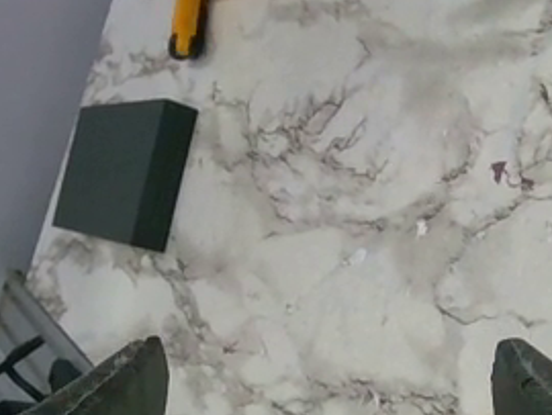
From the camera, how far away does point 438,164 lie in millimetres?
348

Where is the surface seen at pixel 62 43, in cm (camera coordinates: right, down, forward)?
(-19.6, -15.1, 77.5)

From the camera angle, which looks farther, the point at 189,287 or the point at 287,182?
the point at 189,287

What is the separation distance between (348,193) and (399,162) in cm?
3.6

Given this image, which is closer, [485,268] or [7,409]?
[485,268]

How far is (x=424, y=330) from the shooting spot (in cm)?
33.1

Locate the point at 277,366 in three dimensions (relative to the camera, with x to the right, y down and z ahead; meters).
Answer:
(0.001, 0.082, 0.410)

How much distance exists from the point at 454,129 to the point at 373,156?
0.173 ft

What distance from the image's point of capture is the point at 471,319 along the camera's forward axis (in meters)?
0.311

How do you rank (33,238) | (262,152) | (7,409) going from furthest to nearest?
(33,238) → (7,409) → (262,152)

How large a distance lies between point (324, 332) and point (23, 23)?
0.500m

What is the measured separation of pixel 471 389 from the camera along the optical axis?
0.302m

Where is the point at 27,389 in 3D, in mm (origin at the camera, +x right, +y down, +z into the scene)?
(-197, 146, 654)

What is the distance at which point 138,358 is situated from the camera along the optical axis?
135mm

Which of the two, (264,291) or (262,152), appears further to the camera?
(262,152)

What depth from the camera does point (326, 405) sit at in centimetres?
37.2

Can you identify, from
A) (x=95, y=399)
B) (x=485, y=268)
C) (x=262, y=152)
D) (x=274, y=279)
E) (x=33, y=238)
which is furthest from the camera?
(x=33, y=238)

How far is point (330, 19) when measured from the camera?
0.447 metres

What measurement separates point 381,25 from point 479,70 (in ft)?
0.265

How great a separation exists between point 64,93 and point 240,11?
304mm

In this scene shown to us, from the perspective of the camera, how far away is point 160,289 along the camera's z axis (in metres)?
0.538

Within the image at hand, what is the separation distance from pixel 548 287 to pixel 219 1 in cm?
35.4

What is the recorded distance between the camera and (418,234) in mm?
348
